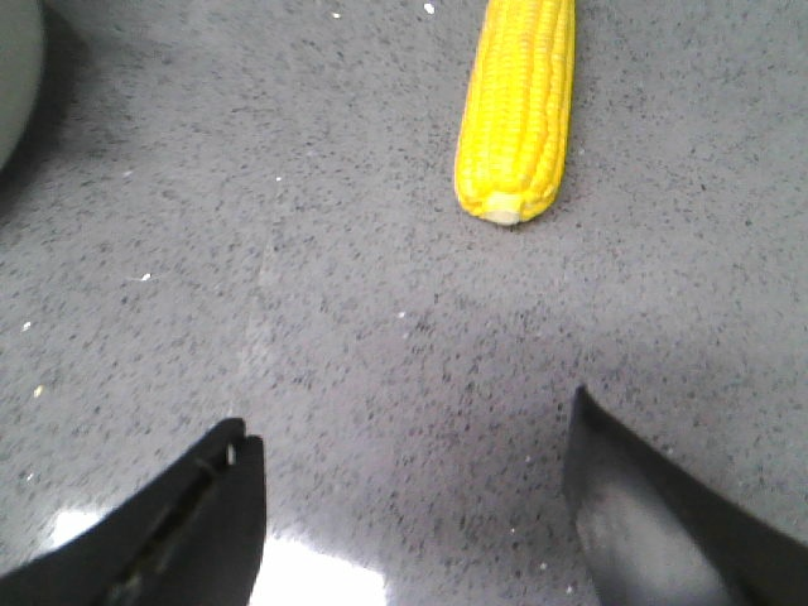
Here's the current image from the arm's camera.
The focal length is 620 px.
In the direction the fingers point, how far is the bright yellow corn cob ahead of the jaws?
about 18.3cm

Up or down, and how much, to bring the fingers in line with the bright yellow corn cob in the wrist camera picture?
up 3.3cm

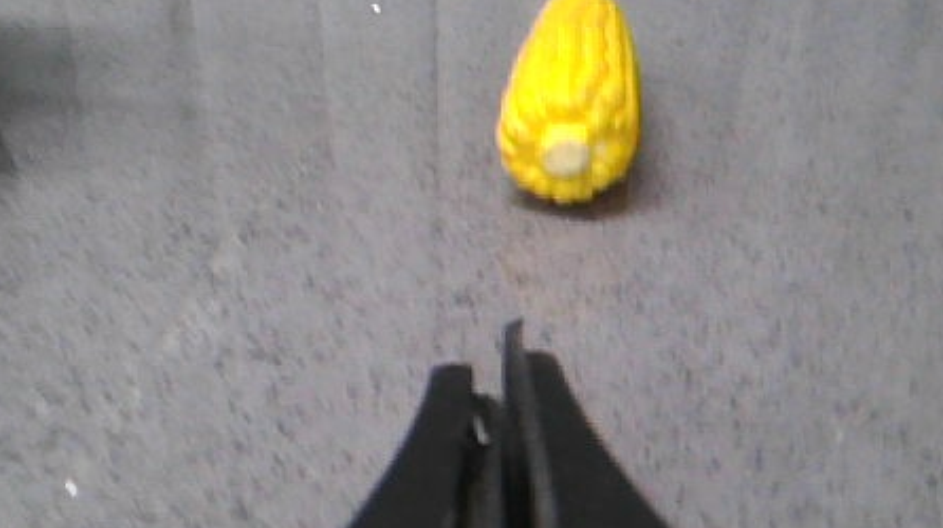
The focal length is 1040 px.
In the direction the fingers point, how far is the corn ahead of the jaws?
about 24.4cm

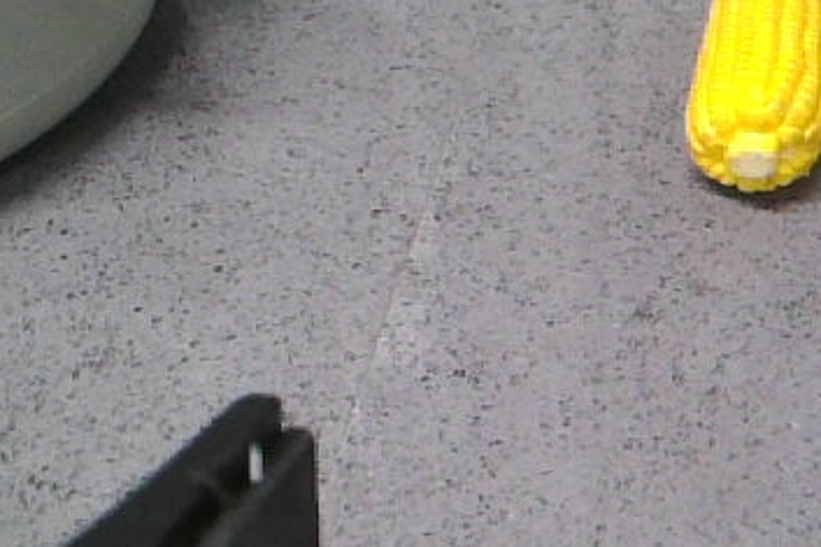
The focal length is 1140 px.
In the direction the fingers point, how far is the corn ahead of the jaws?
about 28.6cm

